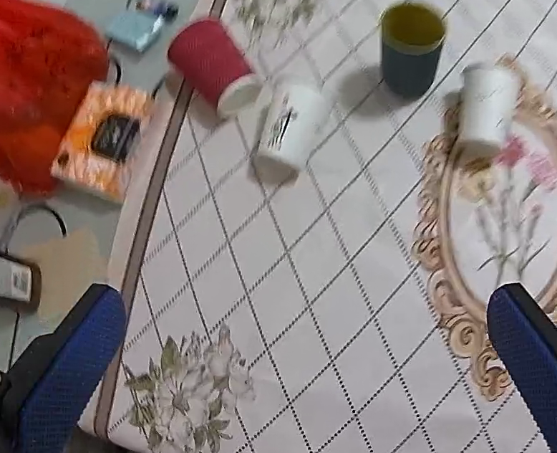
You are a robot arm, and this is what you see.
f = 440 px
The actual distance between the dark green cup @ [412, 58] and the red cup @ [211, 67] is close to 226 millimeters.
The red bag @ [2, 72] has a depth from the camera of 442 millimeters.
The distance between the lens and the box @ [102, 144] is 494 millimeters.
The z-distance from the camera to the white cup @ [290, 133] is 449 millimeters.
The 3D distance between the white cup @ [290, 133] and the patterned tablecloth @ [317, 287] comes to 163 millimeters.
